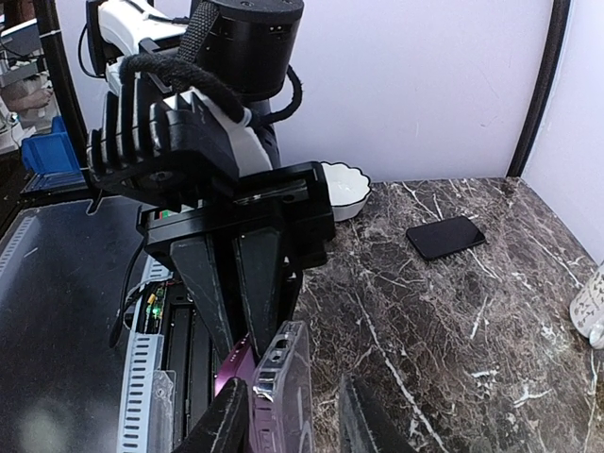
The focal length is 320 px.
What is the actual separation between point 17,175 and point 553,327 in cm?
131.1

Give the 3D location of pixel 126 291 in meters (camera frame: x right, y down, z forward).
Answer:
(-0.244, 0.094, 0.427)

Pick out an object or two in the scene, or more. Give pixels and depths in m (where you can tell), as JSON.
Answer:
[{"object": "white scalloped bowl", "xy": [344, 187], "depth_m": 0.591}, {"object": "black handset", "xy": [445, 236], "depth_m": 0.507}, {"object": "clear phone case", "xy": [286, 377]}]

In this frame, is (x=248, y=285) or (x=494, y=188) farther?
(x=494, y=188)

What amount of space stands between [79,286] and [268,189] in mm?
445

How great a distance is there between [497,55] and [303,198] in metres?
0.67

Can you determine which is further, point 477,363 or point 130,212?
point 130,212

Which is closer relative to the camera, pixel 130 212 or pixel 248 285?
pixel 248 285

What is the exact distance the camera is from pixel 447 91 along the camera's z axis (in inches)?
22.77

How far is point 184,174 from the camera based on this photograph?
90 millimetres

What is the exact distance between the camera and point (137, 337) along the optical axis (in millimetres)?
376

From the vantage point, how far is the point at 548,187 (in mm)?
607

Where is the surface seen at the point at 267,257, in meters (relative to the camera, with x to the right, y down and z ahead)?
(-0.011, 0.013, 0.138)

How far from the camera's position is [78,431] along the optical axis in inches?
10.58

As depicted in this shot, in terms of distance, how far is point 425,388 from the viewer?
12.82 inches

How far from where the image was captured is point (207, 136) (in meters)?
0.09

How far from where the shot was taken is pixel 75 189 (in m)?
0.63

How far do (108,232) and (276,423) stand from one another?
552mm
